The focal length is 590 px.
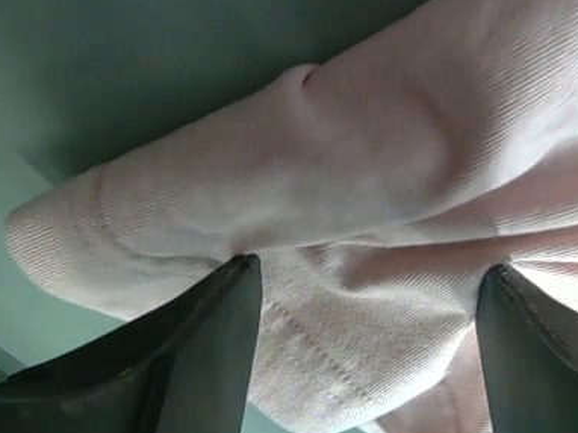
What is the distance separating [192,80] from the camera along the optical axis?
4.82 inches

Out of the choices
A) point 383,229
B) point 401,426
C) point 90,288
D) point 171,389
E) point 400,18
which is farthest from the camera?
point 401,426

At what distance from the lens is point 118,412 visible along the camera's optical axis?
0.070 meters

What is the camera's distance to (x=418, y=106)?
0.358 feet

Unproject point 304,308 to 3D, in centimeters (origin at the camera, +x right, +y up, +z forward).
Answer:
(0.5, -2.4, 15.6)

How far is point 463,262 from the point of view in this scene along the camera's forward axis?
134 mm

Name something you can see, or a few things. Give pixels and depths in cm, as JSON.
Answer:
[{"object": "shirt", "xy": [477, 129], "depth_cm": 10.5}]

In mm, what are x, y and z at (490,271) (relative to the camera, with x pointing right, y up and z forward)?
(44, -12, 126)

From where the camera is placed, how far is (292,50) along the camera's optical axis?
11.4 centimetres

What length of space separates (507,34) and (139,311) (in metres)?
0.112

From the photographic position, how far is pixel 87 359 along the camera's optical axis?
87 mm

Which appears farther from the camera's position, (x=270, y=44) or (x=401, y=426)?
(x=401, y=426)

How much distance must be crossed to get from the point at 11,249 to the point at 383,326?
9.1 centimetres

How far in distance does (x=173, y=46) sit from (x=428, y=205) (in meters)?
0.060

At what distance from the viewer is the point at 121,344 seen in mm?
93

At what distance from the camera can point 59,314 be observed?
0.191 m

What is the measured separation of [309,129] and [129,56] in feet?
0.127

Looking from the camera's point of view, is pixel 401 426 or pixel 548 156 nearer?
pixel 548 156
